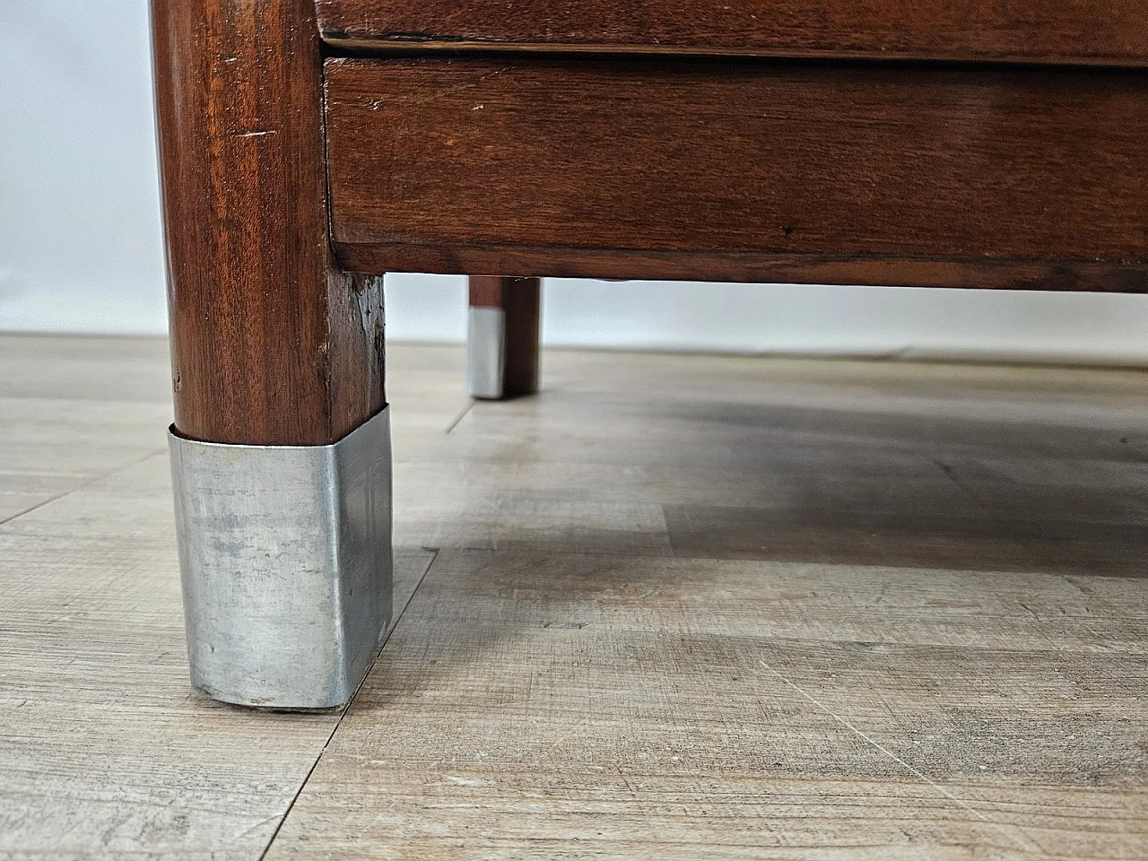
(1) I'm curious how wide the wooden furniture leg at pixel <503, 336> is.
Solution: Roughly 5 centimeters.
